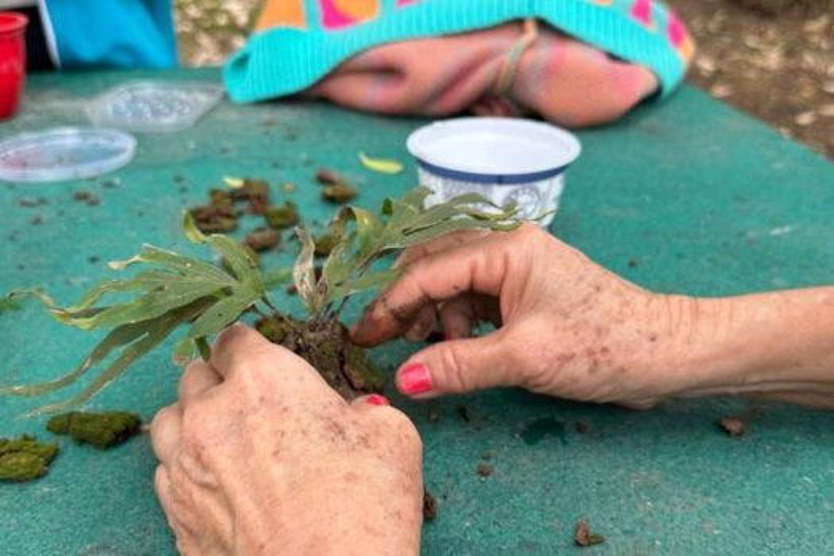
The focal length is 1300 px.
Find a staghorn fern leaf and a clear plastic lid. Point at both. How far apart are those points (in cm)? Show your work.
Staghorn fern leaf: at (397, 237), depth ≈ 61.0 cm
Clear plastic lid: at (154, 105), depth ≈ 108.8 cm
Gap across the image ≈ 24.5 cm
Depth gap = 108.8 - 61.0 = 47.8 cm
Straight-line distance = √(gap across the image² + depth gap²) = √(24.5² + 47.8²) = 53.7 cm
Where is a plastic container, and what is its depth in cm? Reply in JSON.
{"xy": [496, 162], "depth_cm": 83.6}
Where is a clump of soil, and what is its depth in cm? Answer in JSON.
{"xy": [326, 353], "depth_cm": 61.9}
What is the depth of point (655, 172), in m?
0.967
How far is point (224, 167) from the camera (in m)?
0.952
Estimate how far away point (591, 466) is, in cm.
62.3
